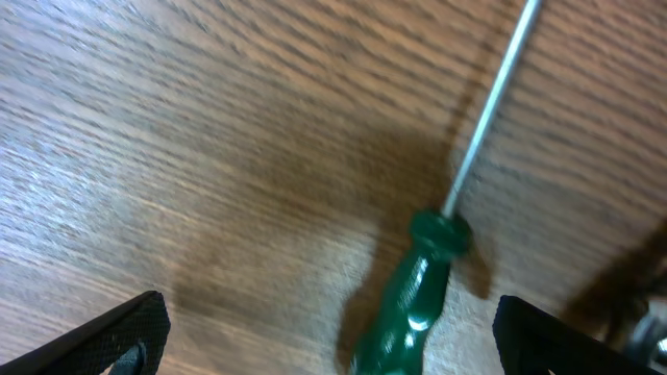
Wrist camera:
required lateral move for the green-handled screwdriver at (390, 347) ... right
